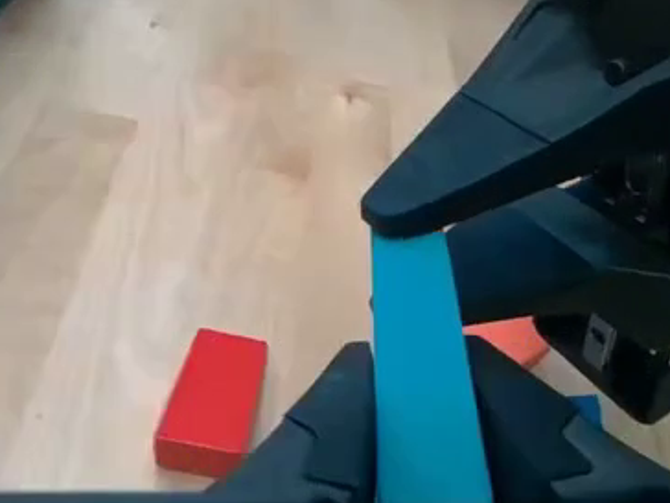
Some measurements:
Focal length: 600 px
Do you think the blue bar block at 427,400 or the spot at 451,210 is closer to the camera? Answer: blue bar block at 427,400
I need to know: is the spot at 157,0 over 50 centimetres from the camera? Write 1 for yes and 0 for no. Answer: 0
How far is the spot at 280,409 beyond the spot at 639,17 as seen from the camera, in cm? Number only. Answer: 11.3
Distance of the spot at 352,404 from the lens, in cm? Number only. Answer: 7.8
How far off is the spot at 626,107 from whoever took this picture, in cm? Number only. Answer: 11.1
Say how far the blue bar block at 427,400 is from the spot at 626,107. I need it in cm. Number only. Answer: 7.0
